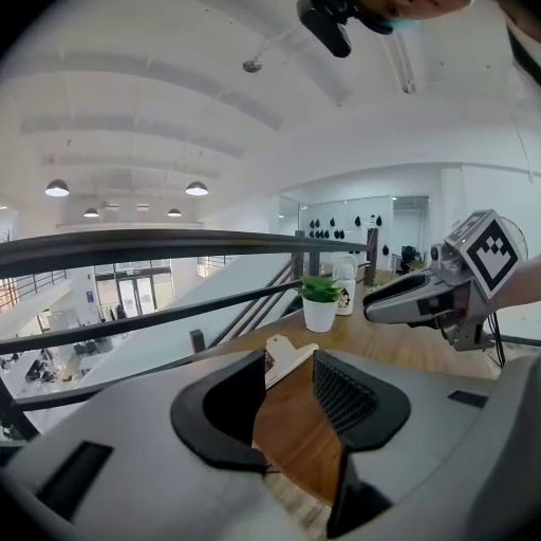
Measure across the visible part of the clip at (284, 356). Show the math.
Physical size ≈ 8.4 cm
Endpoints: (269, 337), (294, 369)
Size in the image = √((294 - 269)² + (369 - 337)²) = 41 px
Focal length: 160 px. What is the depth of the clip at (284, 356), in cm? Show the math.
Depth = focal length · physical size / size in the image = 160 · 8.4 / 41 = 32.8 cm
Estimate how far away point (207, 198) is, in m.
5.36
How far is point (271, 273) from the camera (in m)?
2.79
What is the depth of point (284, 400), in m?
0.22
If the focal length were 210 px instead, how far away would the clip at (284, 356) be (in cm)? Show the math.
Depth = focal length · physical size / size in the image = 210 · 8.4 / 41 = 43.0 cm
